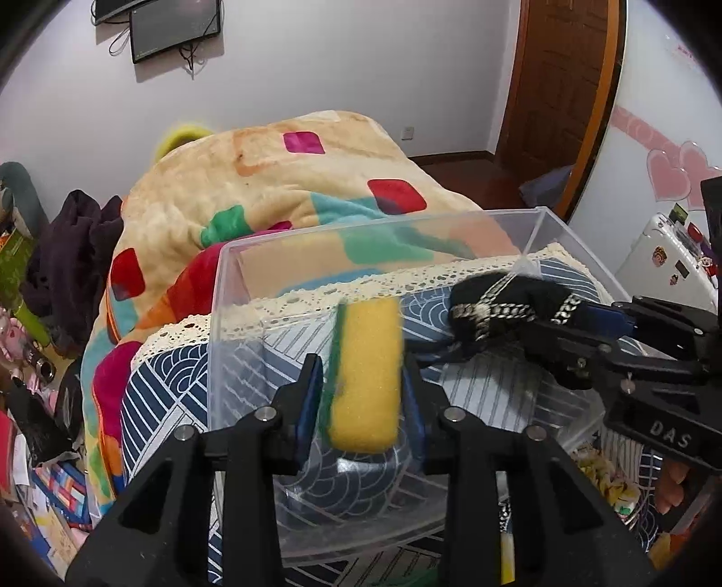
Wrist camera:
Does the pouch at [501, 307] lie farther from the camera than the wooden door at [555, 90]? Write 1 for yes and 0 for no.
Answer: 0
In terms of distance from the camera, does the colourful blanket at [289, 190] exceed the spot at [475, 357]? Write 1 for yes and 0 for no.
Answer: 1
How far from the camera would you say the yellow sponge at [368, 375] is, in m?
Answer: approximately 0.098 m
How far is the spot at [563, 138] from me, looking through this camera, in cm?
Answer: approximately 122.2 cm
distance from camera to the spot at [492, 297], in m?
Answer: approximately 0.143 m
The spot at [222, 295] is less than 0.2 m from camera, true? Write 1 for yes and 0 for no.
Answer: 1
